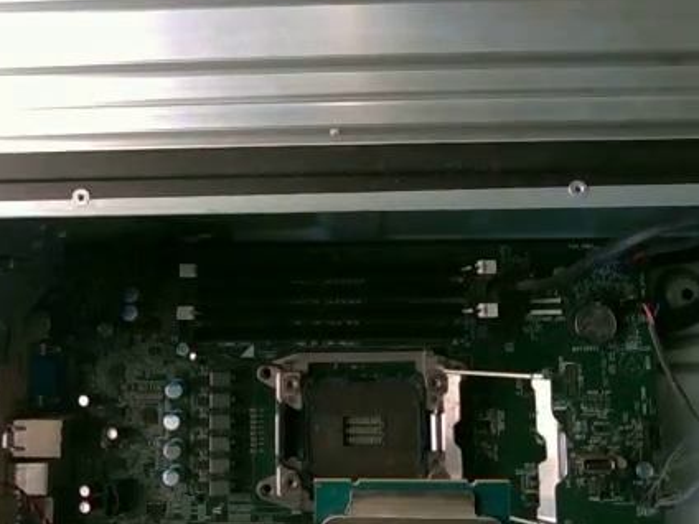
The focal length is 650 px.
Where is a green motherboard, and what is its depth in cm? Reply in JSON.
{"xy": [159, 340], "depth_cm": 32.4}
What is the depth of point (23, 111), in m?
0.362
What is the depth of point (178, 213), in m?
0.181
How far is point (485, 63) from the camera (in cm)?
35.5
